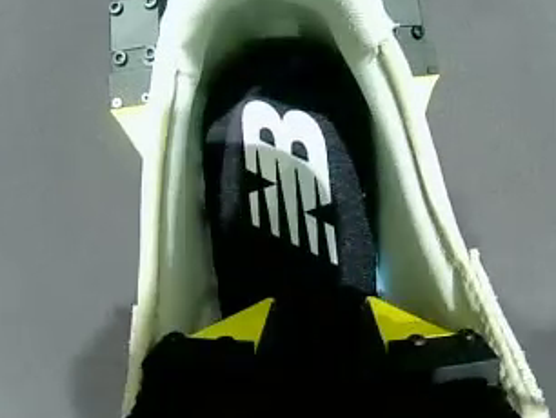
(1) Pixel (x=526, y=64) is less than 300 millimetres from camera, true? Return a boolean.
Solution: True
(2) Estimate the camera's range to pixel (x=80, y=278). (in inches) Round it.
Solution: Depth: 7 inches.
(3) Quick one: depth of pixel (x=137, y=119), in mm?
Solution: 127 millimetres from the camera.
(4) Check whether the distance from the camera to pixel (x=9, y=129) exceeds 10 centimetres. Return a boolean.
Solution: True
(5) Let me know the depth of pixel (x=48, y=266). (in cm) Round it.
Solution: 18 centimetres from the camera.
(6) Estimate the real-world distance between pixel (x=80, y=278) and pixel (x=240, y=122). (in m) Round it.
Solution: ~0.12 metres
